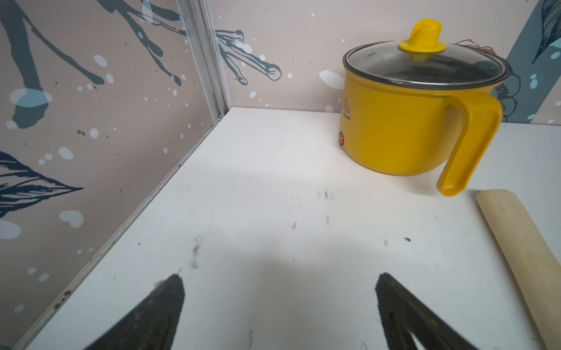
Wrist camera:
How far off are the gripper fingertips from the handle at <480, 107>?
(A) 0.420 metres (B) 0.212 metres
(B) 0.212 metres
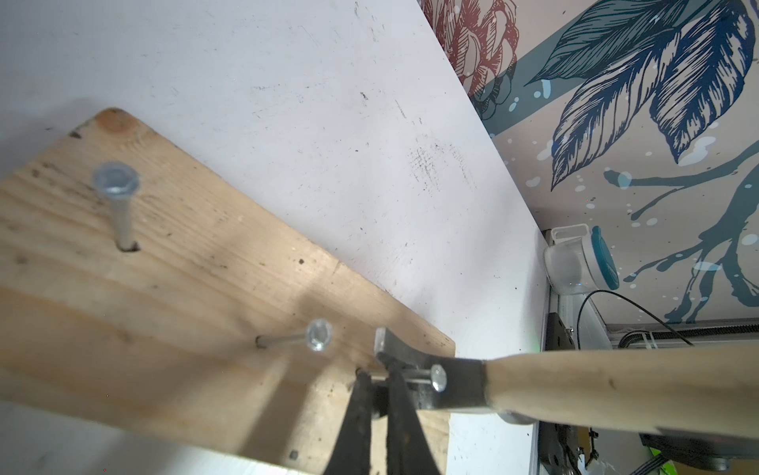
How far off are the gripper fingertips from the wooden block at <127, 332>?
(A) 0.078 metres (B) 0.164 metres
(A) 0.078 metres
